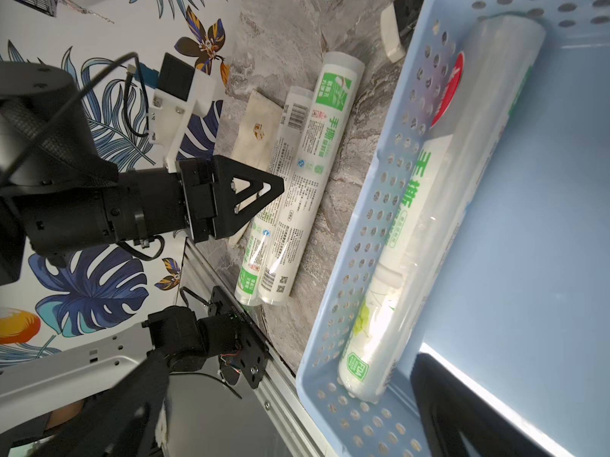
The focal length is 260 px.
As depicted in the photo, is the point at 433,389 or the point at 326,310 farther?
the point at 326,310

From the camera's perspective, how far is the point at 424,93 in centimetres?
20.3

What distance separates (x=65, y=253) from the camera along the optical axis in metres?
0.189

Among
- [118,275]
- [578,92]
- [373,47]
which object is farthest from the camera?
[118,275]

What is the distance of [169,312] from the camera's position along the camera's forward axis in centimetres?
40.3

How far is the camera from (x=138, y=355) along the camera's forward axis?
0.348 m

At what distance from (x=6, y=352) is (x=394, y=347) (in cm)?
74.4

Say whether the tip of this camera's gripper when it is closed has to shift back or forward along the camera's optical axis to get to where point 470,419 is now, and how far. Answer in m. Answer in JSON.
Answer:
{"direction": "back", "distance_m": 0.026}

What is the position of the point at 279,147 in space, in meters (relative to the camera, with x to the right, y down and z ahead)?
(-0.038, -0.108, 0.364)

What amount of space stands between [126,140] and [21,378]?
0.402 m

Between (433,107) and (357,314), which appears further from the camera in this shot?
(357,314)

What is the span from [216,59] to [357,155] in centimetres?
46.8

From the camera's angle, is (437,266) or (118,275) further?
(118,275)

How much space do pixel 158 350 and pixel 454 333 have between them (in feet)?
1.231

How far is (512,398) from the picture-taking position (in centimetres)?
20.1

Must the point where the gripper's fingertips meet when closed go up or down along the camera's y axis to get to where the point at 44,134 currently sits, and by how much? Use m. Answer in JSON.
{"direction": "up", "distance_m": 0.103}

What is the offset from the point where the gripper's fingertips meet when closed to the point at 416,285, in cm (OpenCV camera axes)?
(9.6, -0.5, 12.5)

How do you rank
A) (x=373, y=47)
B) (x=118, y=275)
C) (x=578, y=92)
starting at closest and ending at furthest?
(x=578, y=92) < (x=373, y=47) < (x=118, y=275)

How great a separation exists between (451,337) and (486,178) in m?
0.130

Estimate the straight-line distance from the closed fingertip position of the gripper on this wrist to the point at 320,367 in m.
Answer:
0.181

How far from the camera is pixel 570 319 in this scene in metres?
0.181

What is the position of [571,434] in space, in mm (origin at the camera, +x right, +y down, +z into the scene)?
(176, 127, 179)

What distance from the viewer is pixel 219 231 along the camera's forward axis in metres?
0.219

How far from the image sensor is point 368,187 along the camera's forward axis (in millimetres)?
203

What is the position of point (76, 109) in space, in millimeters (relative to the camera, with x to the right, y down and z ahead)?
(-152, -74, 163)

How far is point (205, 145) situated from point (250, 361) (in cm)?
47.4

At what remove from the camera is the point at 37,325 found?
20.24 inches
